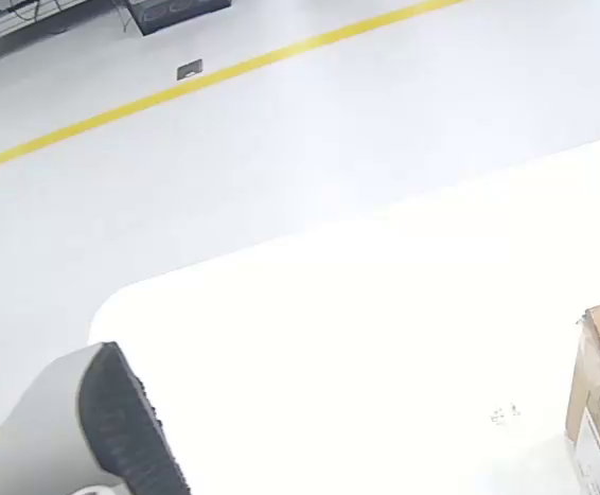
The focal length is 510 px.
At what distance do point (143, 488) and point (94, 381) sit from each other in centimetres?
2.3

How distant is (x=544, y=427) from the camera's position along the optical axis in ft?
1.167

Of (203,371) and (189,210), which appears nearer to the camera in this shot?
(203,371)

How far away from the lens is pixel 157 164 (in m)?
2.005

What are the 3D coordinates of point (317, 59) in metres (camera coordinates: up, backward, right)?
(0.711, -2.146, 0.076)

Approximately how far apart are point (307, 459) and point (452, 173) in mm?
1237

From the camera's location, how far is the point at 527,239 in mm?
485

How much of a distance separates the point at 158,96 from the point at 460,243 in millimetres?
2053

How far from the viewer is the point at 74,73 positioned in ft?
8.982

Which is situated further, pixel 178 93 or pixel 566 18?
pixel 178 93

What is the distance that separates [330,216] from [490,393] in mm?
1163

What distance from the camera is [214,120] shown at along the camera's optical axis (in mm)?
2085

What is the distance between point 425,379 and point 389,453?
7.3 cm

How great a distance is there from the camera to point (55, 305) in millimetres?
1667

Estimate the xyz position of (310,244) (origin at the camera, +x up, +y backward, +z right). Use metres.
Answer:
(0.003, -0.584, 0.012)

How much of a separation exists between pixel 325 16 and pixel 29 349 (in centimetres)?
174.2

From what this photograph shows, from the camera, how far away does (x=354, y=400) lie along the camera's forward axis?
1.423 feet

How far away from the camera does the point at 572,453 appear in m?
0.334

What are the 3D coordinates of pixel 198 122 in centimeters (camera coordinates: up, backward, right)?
(45.4, -210.9, -36.8)

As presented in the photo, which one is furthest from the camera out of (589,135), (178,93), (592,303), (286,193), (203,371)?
(178,93)

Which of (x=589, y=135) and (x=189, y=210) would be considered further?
(x=189, y=210)

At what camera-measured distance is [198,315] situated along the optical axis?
570mm

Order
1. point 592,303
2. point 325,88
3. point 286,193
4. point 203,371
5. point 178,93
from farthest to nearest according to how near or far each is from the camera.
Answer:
point 178,93 → point 325,88 → point 286,193 → point 203,371 → point 592,303
